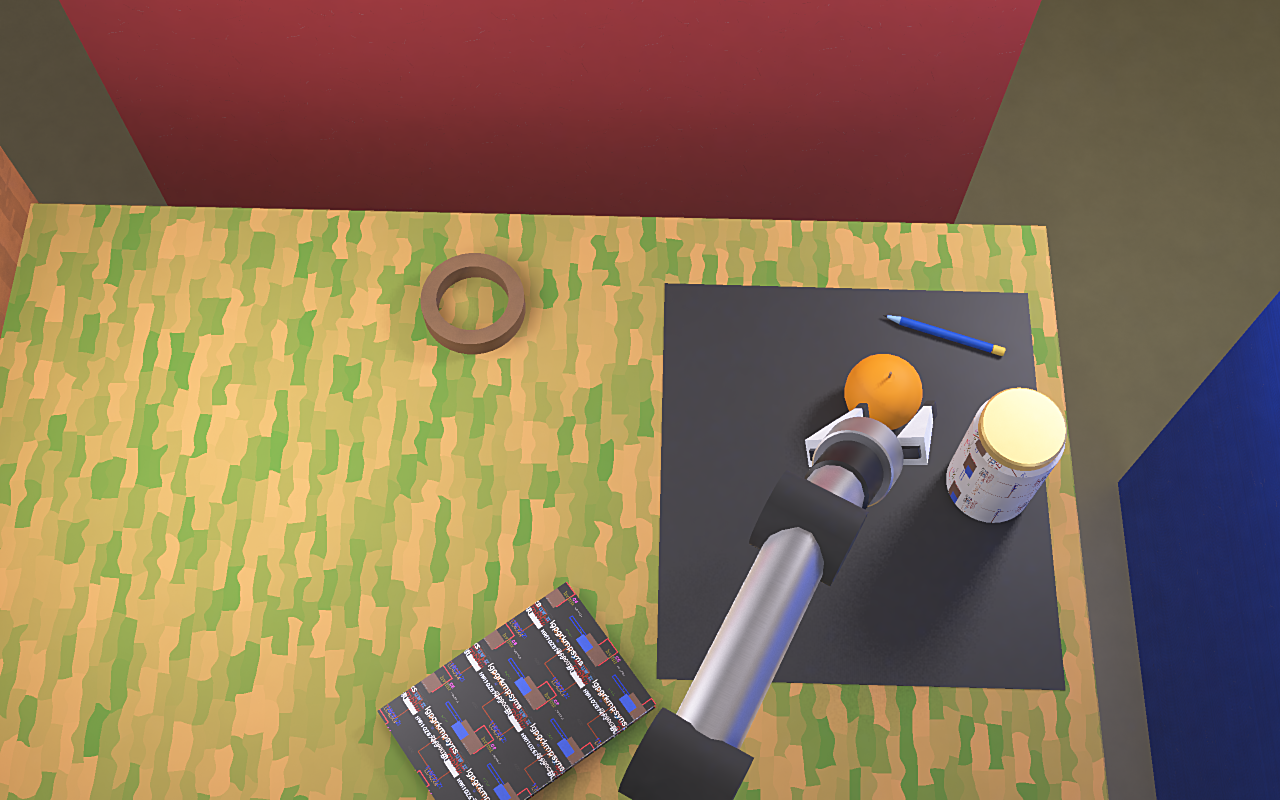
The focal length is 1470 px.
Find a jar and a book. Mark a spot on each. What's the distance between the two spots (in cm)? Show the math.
Jar: at (1006, 454), depth ≈ 133.6 cm
Book: at (518, 705), depth ≈ 137.2 cm
Gap in the image plane ≈ 50.6 cm
Depth gap = 137.2 - 133.6 = 3.6 cm
Total distance = sqrt(gap in the image plane^2 + depth gap^2) = sqrt(50.6^2 + 3.6^2) = 50.7 cm
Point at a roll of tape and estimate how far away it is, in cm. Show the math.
Pixel: (470, 270)
Edge pixels: (422, 310), (523, 296)
Apparent span = sqrt((523 - 422)^2 + (310 - 296)^2) = 102 px
Actual span ≈ 10.6 cm
Depth = focal length * actual span / apparent span = 1470 * 10.6 / 102 = 152.8 cm
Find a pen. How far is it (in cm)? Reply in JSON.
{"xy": [948, 335], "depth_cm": 154.4}
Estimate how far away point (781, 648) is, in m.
1.037
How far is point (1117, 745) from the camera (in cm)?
216.1
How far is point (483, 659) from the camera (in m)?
1.390
